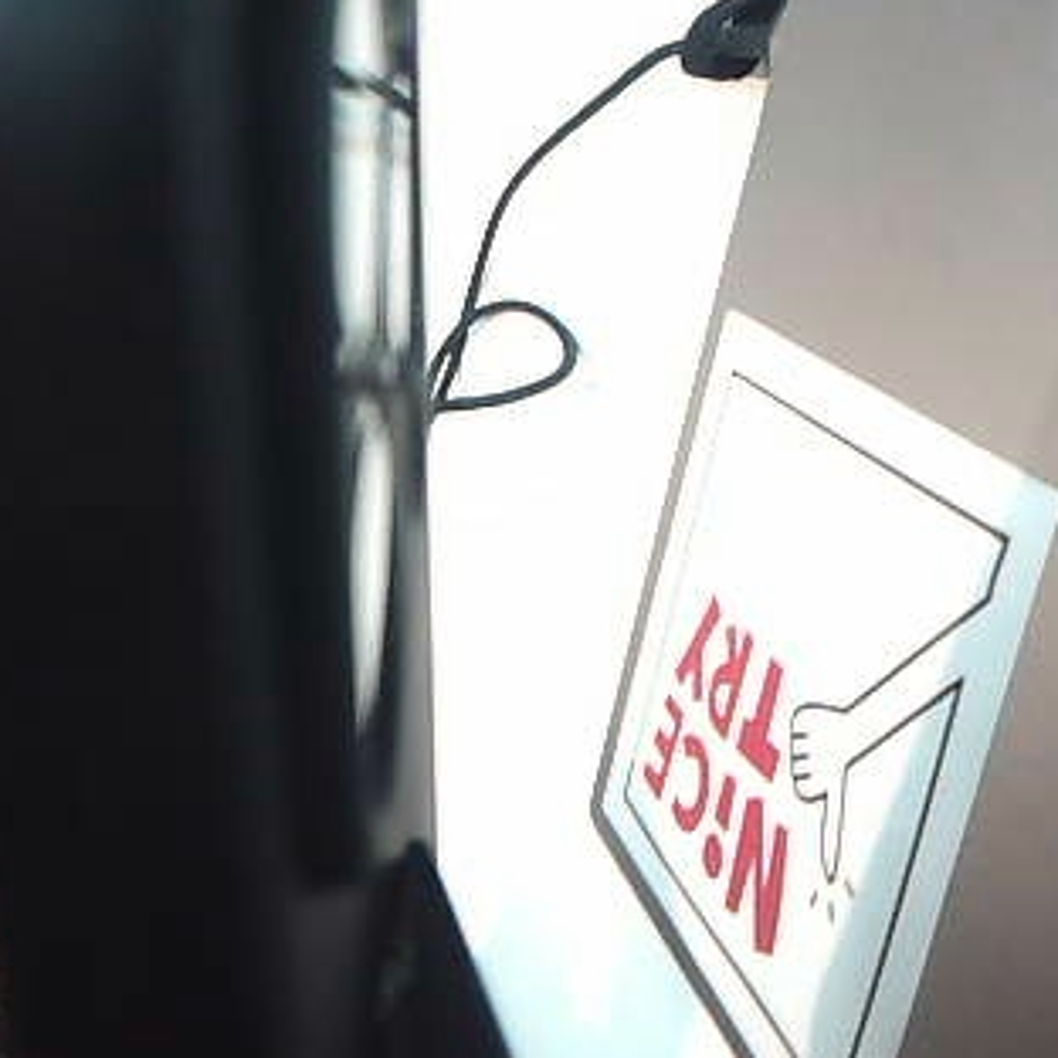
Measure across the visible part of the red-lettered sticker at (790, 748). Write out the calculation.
Real size ≈ 9.2 cm
Edge pixels: (713, 1004), (895, 403)
Size in the image = √((895 − 713)² + (1004 − 403)²) = 628 px
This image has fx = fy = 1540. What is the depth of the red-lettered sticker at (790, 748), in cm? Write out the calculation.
Distance from the camera = focal length × real size ÷ size in the image = 1540 × 9.2 ÷ 628 = 22.6 cm
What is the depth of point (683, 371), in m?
0.319
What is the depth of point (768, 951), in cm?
21.2
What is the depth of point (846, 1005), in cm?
19.4
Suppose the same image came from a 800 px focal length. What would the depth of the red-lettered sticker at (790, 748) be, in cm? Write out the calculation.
Distance from the camera = focal length × real size ÷ size in the image = 800 × 9.2 ÷ 628 = 11.7 cm
